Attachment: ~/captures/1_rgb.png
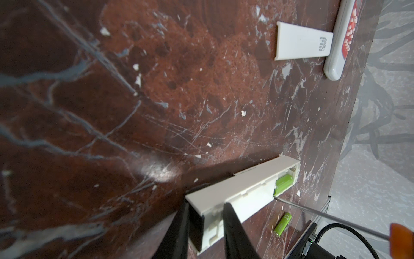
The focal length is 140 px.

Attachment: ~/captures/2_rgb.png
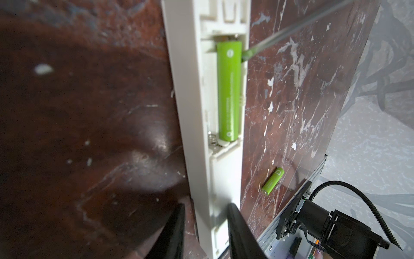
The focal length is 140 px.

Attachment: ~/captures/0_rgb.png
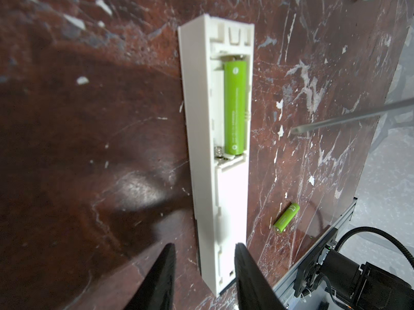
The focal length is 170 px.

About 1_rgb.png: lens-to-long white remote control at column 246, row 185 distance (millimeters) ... 112
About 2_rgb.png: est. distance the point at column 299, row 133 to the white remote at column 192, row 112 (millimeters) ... 233
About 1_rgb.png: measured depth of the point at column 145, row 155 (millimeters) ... 79
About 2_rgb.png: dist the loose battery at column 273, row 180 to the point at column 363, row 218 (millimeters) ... 630
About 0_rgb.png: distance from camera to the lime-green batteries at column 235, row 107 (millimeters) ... 89
